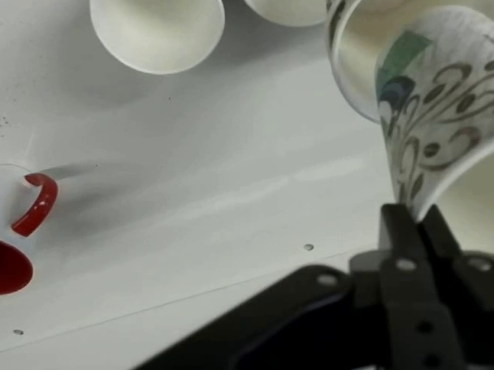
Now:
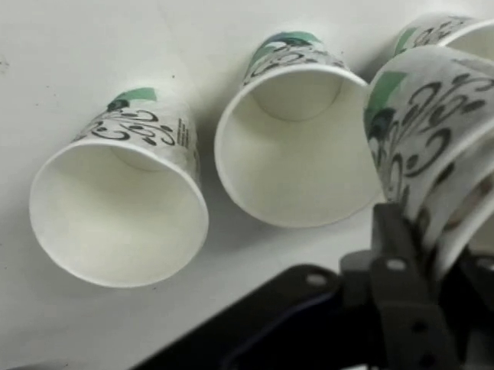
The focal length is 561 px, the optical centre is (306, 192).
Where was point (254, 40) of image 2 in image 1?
out of view
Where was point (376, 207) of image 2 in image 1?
moved
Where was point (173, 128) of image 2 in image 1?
out of view
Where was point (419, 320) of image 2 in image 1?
on the gripper
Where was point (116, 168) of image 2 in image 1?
out of view
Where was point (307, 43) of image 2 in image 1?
out of view
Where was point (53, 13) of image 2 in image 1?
out of view
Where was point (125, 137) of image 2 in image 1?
out of view
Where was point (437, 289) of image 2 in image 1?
on the gripper
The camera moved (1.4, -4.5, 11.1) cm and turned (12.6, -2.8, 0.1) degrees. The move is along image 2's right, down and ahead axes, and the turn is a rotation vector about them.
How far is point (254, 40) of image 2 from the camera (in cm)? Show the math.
Match in image 1: out of view, so can't triangulate
Depth ≈ 35.0 cm
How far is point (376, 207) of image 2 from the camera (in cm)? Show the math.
Match in image 1: it moved, so can't triangulate
Depth ≈ 16.7 cm
